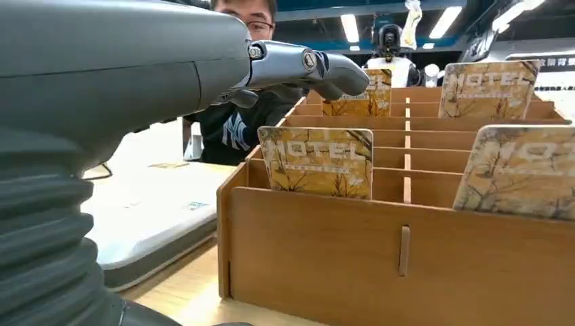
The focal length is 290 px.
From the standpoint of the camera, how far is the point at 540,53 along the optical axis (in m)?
3.343

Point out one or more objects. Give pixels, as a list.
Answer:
- card (317, 161)
